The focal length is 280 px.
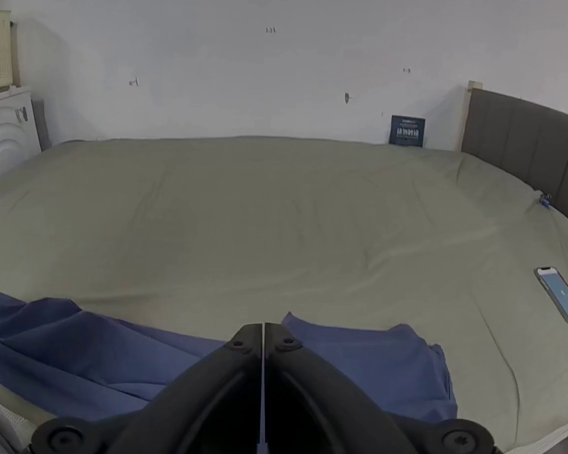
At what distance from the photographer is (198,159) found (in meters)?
0.846

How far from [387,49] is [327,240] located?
101.2 centimetres

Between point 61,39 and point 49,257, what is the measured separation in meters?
1.342

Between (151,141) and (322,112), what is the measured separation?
0.755 meters

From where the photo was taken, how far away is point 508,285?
393 mm

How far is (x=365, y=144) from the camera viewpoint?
43.33 inches

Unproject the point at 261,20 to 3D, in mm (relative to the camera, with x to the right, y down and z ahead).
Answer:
(-82, -855, 963)

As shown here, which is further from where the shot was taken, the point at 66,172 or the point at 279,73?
the point at 279,73

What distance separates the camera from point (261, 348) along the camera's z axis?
0.304ft

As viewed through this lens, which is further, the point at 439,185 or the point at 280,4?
the point at 280,4

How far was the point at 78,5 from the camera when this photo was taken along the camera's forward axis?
2.751 feet

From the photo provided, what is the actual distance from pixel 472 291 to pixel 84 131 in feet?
5.565

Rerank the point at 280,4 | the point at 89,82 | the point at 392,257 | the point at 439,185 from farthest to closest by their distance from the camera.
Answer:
the point at 89,82 → the point at 280,4 → the point at 439,185 → the point at 392,257

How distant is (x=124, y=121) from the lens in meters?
1.181

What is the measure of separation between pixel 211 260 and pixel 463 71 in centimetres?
138.6

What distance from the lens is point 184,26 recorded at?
96.0 centimetres

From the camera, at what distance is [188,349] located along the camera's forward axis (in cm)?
28.0

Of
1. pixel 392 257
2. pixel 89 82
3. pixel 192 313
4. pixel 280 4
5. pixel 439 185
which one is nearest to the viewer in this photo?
pixel 192 313

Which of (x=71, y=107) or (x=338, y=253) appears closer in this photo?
(x=338, y=253)

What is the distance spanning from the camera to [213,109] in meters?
1.164

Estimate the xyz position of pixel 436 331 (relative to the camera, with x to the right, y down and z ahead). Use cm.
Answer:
(20.6, 14.3, 33.3)

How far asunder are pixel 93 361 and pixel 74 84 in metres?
1.487

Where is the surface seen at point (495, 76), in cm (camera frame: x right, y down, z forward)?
(108.1, -72.6, 102.7)
